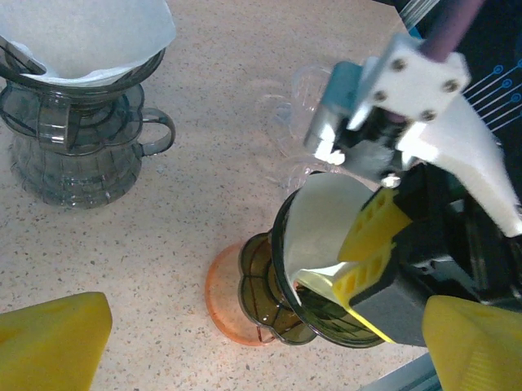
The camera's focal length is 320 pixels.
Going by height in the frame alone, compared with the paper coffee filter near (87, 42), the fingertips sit lower.
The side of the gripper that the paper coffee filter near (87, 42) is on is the left.
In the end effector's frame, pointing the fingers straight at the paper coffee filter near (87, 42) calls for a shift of 4.9in to the left and 2.7in up.
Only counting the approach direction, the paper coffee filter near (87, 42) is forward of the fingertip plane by 6.7in.
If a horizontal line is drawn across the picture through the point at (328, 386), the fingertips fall above it.
